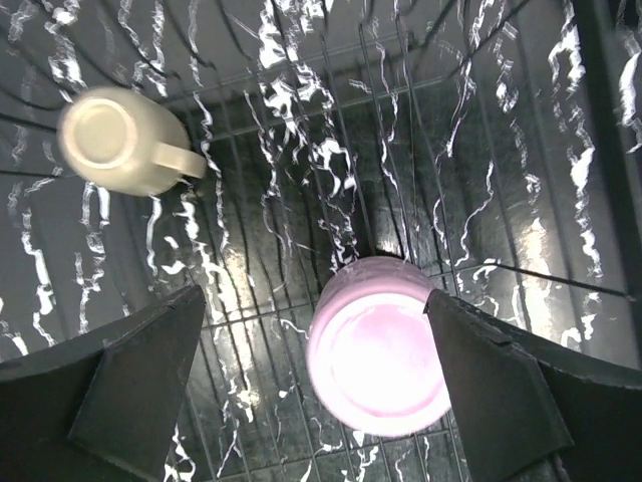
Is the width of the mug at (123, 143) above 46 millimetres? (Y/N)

Y

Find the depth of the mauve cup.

The depth is 198 millimetres.

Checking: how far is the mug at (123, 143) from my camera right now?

223 millimetres or so.

